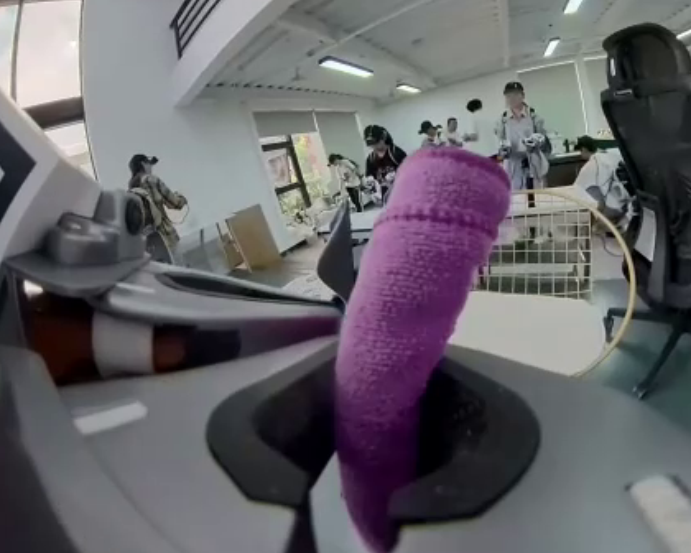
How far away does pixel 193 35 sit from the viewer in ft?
6.479

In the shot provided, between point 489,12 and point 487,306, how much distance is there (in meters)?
3.875

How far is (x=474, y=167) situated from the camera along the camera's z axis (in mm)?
67

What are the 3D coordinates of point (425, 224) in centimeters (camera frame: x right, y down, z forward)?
(2.3, -1.4, 6.8)

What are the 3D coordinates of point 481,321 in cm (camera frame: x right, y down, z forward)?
(35.8, 13.5, 62.1)

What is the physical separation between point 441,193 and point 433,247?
0.057 feet

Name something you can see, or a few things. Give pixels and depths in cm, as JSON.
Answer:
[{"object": "purple cloth", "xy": [415, 278], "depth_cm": 6.8}]

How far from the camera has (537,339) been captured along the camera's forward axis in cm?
50.0

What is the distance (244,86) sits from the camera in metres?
3.200

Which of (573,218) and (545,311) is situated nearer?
(545,311)

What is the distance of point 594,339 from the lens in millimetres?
403

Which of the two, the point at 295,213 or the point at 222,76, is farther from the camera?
the point at 295,213

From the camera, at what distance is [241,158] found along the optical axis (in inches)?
136.75

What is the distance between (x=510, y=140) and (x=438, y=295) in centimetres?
240.2

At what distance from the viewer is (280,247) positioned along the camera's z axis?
419.5 cm

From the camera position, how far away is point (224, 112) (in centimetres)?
310.6

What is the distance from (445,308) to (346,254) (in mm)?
855
